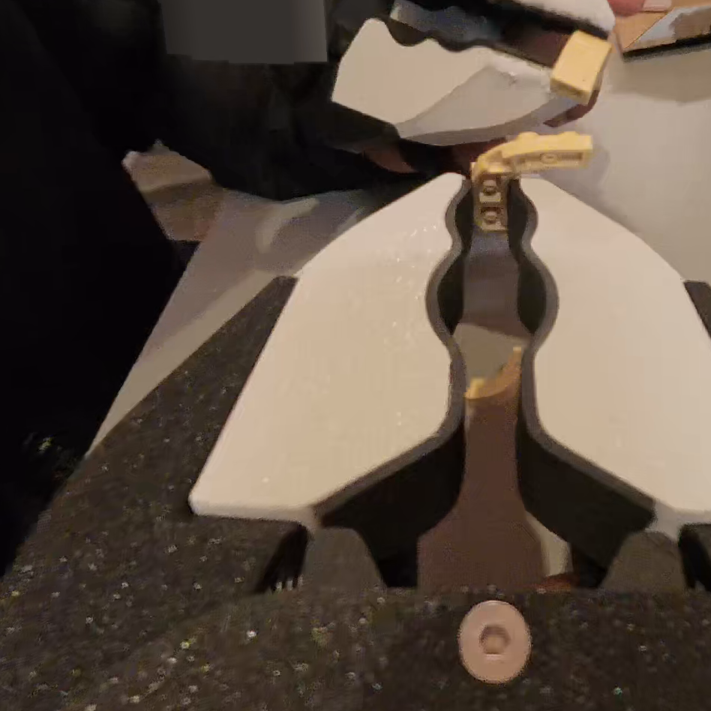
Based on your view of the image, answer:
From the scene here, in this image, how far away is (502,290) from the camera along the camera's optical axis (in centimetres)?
24.6

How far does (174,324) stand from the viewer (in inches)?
12.66

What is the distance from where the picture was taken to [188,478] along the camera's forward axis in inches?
2.98

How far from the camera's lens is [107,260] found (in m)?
0.342

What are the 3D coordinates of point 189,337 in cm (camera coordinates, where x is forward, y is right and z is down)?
(31.1, -7.2, -1.3)

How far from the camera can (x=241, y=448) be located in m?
0.078

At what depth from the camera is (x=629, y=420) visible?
7.1 cm

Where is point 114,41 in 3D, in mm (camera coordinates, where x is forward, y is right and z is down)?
(325, -123, -168)

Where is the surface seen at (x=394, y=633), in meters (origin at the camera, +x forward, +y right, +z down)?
(0.057, 0.004, 0.022)

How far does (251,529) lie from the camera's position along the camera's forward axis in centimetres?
7.1

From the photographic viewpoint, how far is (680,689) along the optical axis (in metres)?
0.049

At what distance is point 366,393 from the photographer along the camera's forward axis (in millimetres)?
80
